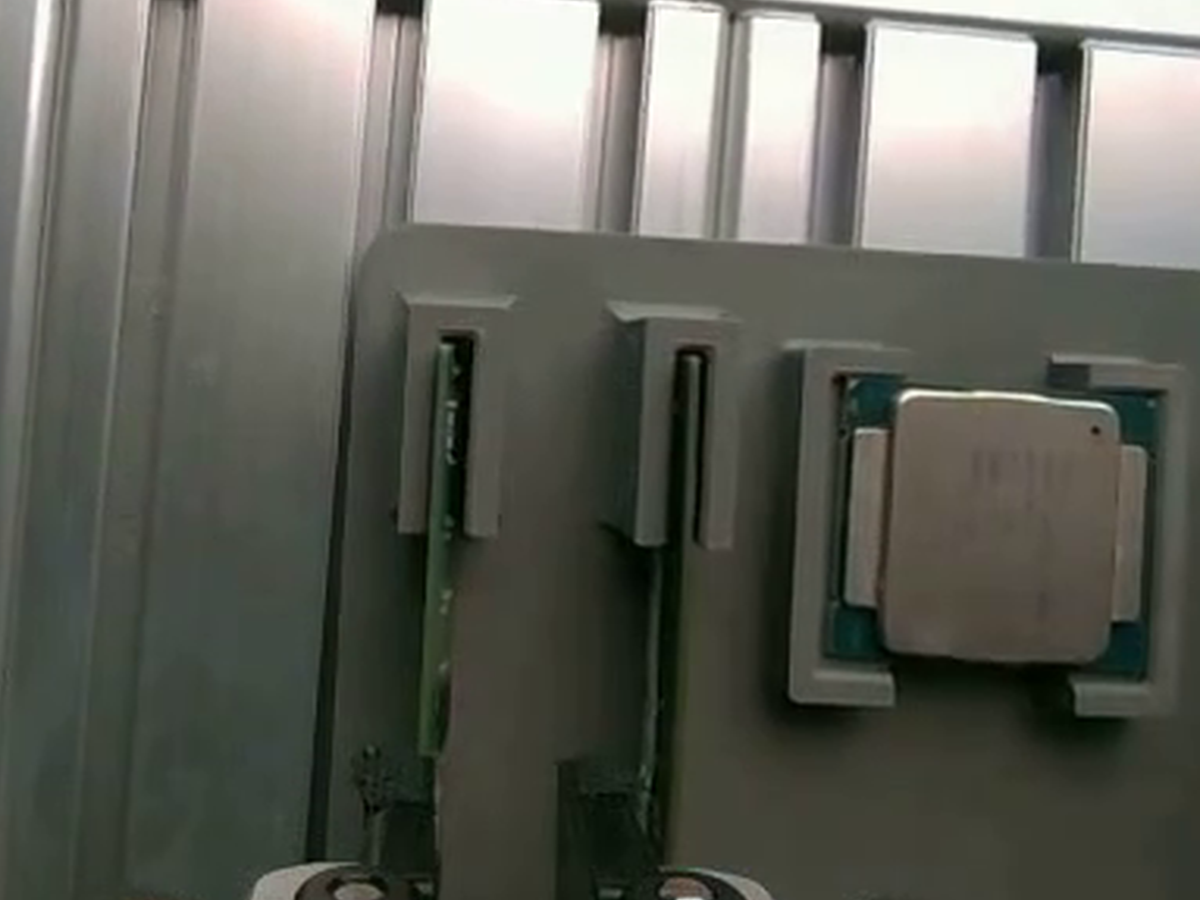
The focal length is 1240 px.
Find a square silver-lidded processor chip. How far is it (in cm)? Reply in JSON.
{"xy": [1007, 478], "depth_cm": 19.7}
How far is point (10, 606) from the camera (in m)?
0.214
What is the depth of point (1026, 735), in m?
0.210
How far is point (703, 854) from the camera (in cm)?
20.7
